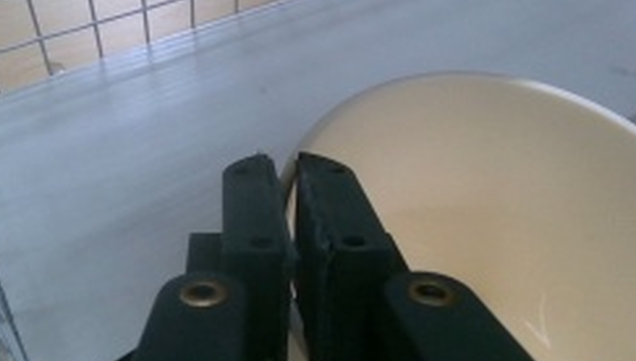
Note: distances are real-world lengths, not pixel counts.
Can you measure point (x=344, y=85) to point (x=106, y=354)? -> around 160 mm
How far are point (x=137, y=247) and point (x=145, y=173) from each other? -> around 35 mm
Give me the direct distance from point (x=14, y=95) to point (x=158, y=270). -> around 115 mm
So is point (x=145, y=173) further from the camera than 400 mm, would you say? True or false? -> false
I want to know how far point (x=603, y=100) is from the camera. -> around 287 mm
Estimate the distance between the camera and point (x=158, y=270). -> around 198 mm
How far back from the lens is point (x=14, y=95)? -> around 240 mm
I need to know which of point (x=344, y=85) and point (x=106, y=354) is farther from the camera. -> point (x=344, y=85)
